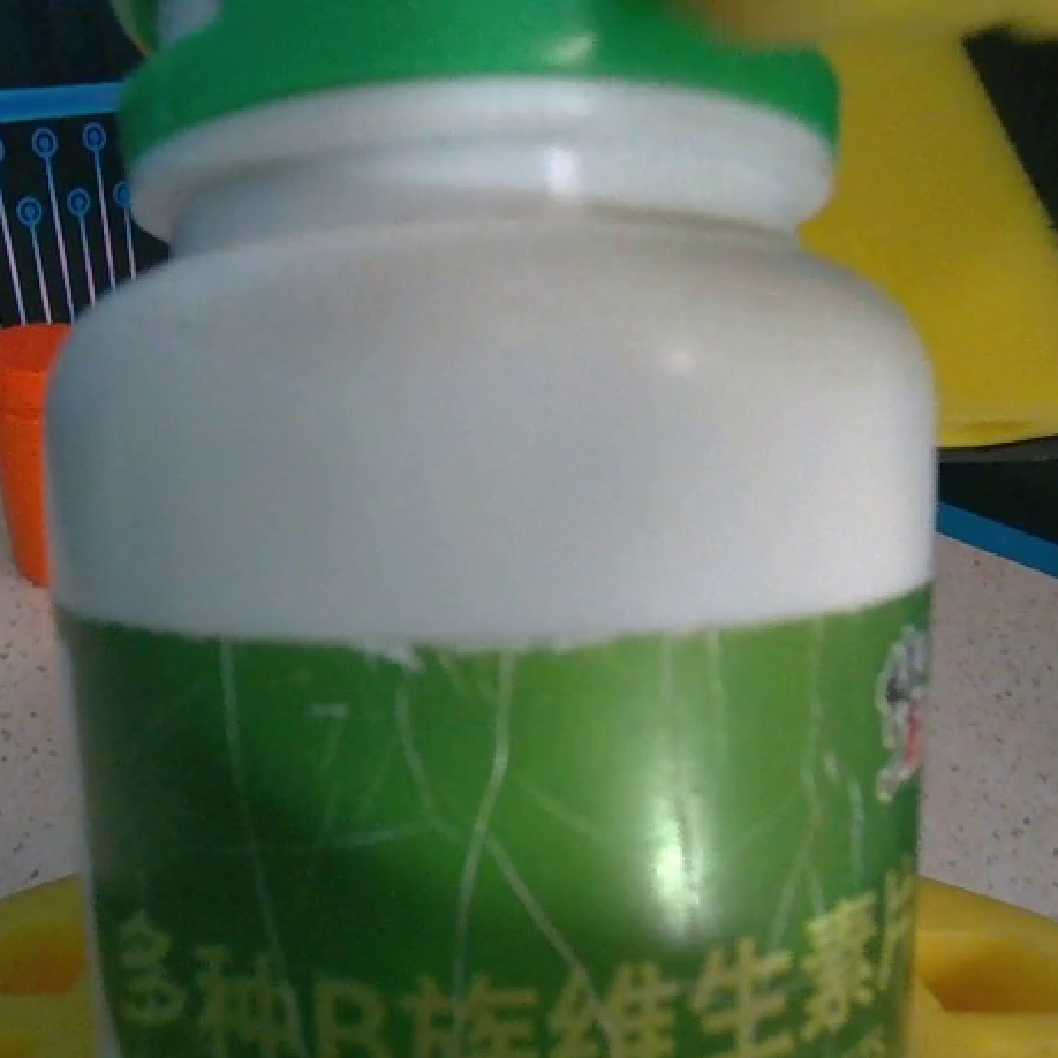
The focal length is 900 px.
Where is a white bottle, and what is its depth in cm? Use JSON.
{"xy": [501, 577], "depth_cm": 4.3}
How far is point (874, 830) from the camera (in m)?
0.050
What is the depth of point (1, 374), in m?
0.350
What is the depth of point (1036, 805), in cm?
37.7
